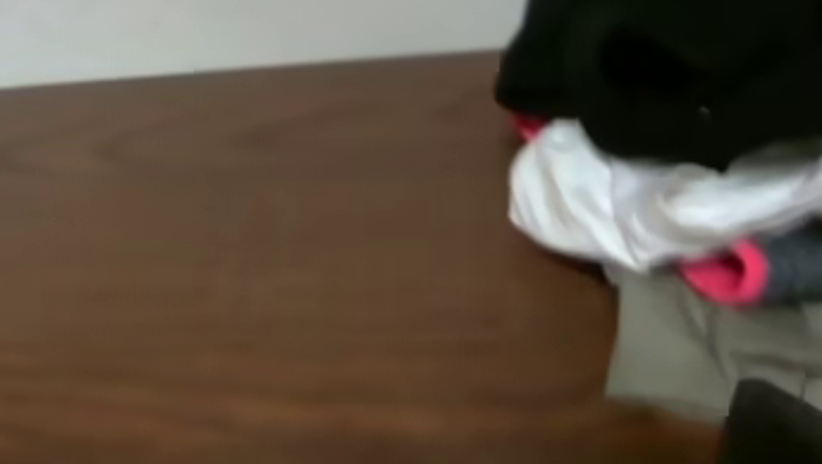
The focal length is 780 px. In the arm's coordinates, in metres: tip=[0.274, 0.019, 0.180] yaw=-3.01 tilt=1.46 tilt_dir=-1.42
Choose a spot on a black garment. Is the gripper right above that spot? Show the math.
Black garment: pixel (780, 1)
Where the gripper would land: below the image
Offset right in the image ~ 0.163 m
Offset up in the image ~ 0.224 m
Image right, in the arm's axes = (cos(yaw), sin(yaw)) = (cos(-3.01), sin(-3.01)) = (-0.991, -0.131)
Image up, in the arm's axes = (-sin(yaw), cos(yaw)) = (0.131, -0.991)
Move = offset right * image right + offset up * image up = 0.163 * (-0.991, -0.131) + 0.224 * (0.131, -0.991) = (-0.132, -0.243) m
New position = tip + move = (0.274, 0.019) + (-0.132, -0.243) = (0.142, -0.224) m
Distance to move = sqrt((-0.132)**2 + (-0.243)**2) = 0.277 m
Lined up (within 0.02 m)? 0.277 >= 0.02, so no
